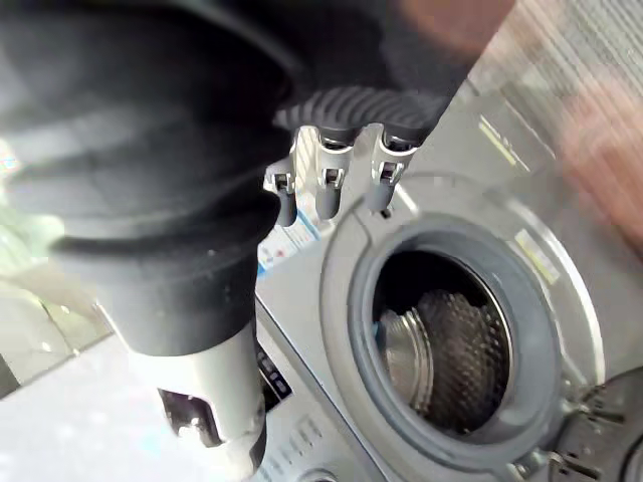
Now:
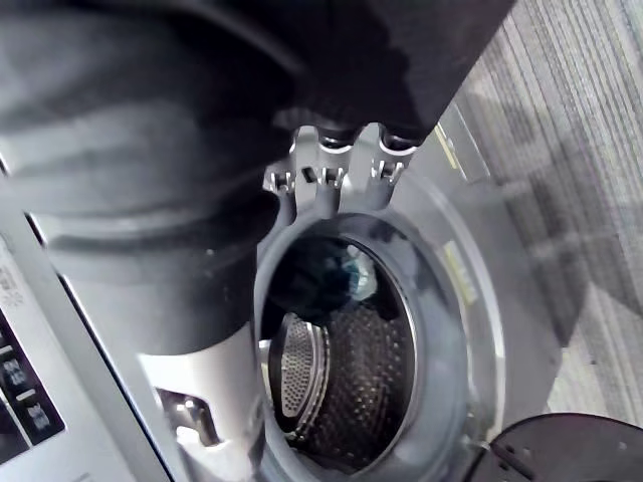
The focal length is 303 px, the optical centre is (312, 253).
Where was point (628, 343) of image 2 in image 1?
out of view
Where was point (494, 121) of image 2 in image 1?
[550, 104]
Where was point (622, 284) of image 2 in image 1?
out of view
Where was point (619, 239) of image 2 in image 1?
out of view
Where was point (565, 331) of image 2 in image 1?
out of view
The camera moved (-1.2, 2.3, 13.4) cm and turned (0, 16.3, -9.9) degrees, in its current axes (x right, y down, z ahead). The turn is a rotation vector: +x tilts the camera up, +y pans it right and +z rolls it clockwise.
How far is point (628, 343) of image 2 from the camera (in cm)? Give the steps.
Match in image 1: out of view, so can't triangulate
Depth ≈ 50.7 cm
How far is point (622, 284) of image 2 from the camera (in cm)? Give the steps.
Match in image 1: out of view, so can't triangulate
Depth ≈ 48.6 cm
